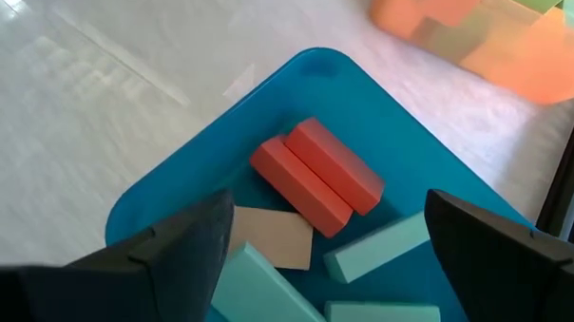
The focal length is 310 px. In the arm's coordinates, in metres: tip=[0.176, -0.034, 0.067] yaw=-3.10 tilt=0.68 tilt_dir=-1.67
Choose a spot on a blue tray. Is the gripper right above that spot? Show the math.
Blue tray: pixel (332, 85)
Where the gripper would land: (311, 217)
Offset right in the picture ~ 0.008 m
Offset up in the picture ~ 0.065 m
Picture right, in the arm's axes = (cos(yaw), sin(yaw)) = (cos(-3.10), sin(-3.10)) = (-0.999, -0.042)
Picture up, in the arm's axes = (-sin(yaw), cos(yaw)) = (0.042, -0.999)
Move = offset right * picture right + offset up * picture up = 0.008 * (-0.999, -0.042) + 0.065 * (0.042, -0.999) = (-0.005, -0.065) m
Goal = tip + move = (0.176, -0.034) + (-0.005, -0.065) = (0.171, -0.099) m
Distance to move = sqrt((-0.005)**2 + (-0.065)**2) = 0.065 m
Lined up (within 0.02 m)? 0.065 >= 0.02, so no
